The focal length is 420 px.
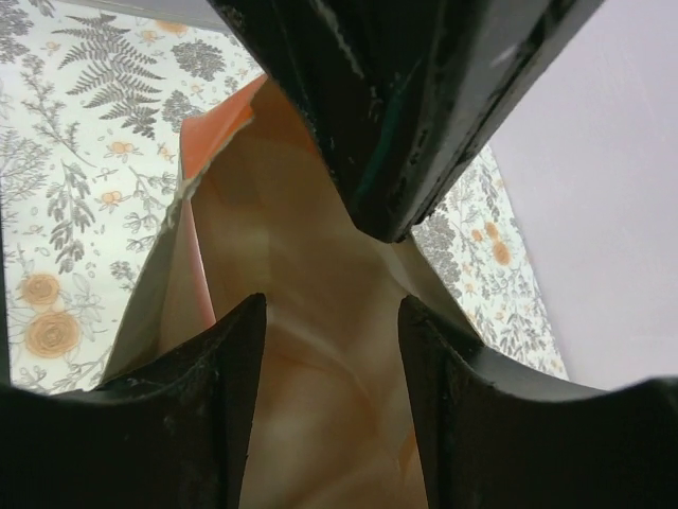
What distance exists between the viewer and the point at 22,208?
369 mm

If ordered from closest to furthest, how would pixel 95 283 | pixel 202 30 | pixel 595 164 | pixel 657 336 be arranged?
pixel 95 283 < pixel 202 30 < pixel 657 336 < pixel 595 164

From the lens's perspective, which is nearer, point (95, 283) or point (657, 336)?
point (95, 283)

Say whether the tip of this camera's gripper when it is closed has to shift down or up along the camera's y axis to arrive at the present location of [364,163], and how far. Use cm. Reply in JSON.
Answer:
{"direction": "up", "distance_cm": 3.3}

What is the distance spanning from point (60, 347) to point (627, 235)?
2.276 feet

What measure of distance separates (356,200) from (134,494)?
6.1cm

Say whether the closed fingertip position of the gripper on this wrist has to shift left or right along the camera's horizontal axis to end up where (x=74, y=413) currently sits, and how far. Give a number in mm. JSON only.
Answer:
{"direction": "left", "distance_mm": 25}

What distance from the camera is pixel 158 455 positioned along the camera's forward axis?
62mm

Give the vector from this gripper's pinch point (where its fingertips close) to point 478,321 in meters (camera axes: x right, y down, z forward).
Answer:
(0.207, 0.078, 0.454)

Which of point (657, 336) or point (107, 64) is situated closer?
point (107, 64)

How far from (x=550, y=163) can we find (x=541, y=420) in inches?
27.91

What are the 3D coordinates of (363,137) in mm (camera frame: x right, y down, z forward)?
(4, -19, 65)

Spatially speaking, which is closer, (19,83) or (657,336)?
(19,83)

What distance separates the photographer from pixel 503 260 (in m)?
0.670

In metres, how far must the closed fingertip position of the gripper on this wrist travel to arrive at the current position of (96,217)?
0.341

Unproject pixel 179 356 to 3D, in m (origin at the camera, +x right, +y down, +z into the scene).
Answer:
(-0.035, 0.022, 0.091)

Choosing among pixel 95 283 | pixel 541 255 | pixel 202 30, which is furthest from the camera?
pixel 541 255

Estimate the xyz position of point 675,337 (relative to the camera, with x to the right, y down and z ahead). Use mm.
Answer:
(449, 108, 545)

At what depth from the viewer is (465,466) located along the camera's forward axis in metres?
0.080

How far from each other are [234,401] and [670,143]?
0.644 m

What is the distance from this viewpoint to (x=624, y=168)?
0.573 meters

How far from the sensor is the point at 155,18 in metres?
0.491

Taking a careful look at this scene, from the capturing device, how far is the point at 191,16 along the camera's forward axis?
515mm

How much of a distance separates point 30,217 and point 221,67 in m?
0.282

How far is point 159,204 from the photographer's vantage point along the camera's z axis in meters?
0.429

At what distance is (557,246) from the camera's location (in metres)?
0.667
